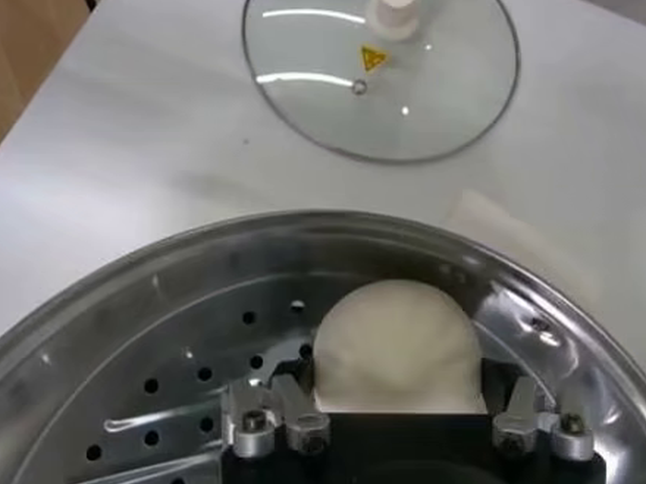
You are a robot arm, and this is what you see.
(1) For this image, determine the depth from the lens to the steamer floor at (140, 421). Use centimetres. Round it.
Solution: 23 centimetres
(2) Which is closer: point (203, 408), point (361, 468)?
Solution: point (361, 468)
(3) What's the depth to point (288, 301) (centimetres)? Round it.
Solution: 25 centimetres
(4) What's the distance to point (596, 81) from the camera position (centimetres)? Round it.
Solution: 51 centimetres
